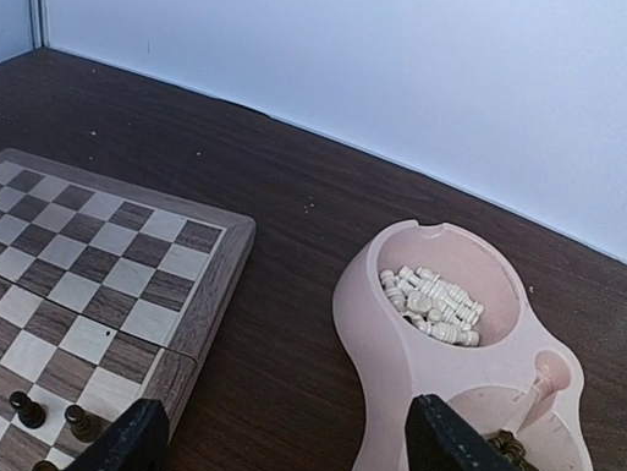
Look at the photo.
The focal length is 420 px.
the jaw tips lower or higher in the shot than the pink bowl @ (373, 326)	lower
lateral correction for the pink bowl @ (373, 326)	right
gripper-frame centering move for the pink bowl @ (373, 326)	right by 2.4in, down by 3.8in
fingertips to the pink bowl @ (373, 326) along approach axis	5.8in
